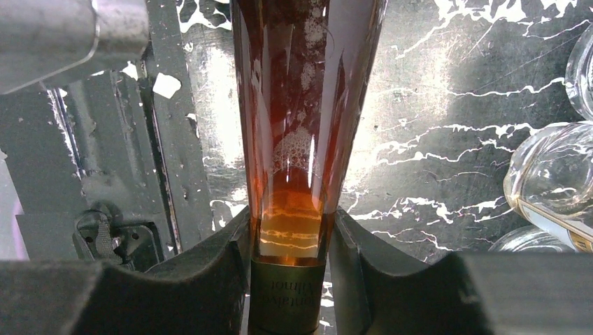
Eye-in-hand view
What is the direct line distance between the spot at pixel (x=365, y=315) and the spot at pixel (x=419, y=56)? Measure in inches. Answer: 8.3
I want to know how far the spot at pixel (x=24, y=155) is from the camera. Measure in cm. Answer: 24.1
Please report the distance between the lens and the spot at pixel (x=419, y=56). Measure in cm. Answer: 22.6
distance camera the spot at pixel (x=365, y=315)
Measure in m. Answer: 0.068
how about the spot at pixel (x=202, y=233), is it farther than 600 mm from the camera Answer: no
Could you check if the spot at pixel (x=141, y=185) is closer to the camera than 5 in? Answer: no
